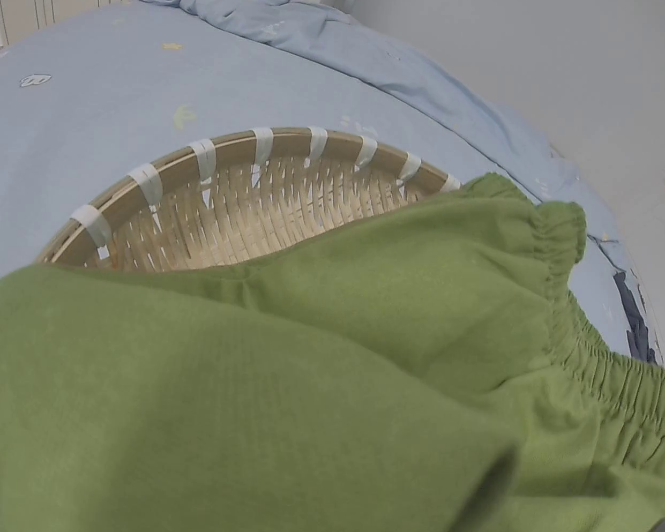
### Checking: how far is pixel 101,167 from my camera right now, in centimeters?
approximately 15.8 centimeters

### Looking at this photo, what's the depth of pixel 167,163, in centimeters?
approximately 9.4 centimeters

### Roughly how far is pixel 105,110 from pixel 353,58 in the actual scene, in centimeters?
approximately 41.7 centimeters

### If you measured from the camera, would pixel 105,110 or pixel 132,69 be closer?
pixel 105,110

### how far is pixel 132,69 from pixel 101,167 in real life
Report lengths in centimeters.
approximately 20.1 centimeters

